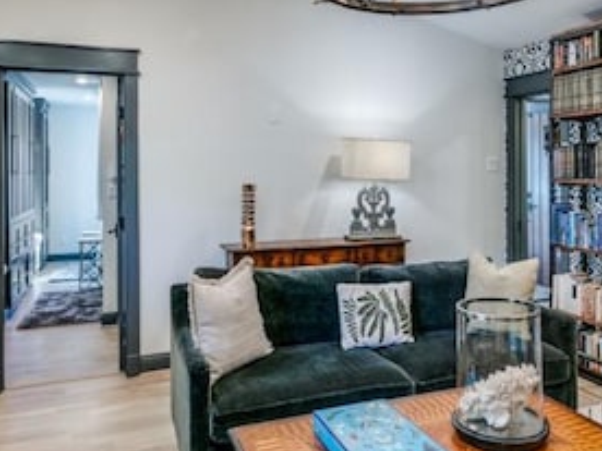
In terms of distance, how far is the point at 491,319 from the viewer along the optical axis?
224 cm

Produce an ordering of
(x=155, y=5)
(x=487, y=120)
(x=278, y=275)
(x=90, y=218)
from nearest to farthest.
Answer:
(x=278, y=275), (x=155, y=5), (x=487, y=120), (x=90, y=218)

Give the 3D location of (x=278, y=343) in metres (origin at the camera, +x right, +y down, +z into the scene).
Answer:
(-0.11, 0.61, 3.41)

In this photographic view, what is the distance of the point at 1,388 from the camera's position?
170 inches

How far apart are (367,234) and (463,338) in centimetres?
262

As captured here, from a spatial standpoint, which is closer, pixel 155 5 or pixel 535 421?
pixel 535 421

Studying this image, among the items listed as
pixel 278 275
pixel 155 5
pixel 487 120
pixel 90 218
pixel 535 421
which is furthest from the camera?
pixel 90 218

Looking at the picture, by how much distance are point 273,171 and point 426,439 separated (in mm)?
3175

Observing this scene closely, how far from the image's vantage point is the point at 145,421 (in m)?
3.78

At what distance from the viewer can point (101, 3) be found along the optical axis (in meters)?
4.38

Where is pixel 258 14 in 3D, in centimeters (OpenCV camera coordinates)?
(-32, -165, 474)

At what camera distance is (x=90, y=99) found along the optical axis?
977 cm

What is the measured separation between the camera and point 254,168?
4860 millimetres

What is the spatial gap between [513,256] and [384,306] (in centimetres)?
262

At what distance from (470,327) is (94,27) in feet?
11.2

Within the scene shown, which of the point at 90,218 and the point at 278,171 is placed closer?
the point at 278,171

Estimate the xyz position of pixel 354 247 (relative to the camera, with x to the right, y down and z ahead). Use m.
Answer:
(0.41, 0.14, 4.70)

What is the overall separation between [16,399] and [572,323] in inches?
133

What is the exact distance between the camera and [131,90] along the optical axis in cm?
450

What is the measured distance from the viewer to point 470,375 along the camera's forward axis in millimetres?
2298

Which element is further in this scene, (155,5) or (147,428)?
(155,5)

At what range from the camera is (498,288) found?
3434mm

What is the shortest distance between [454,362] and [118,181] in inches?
109
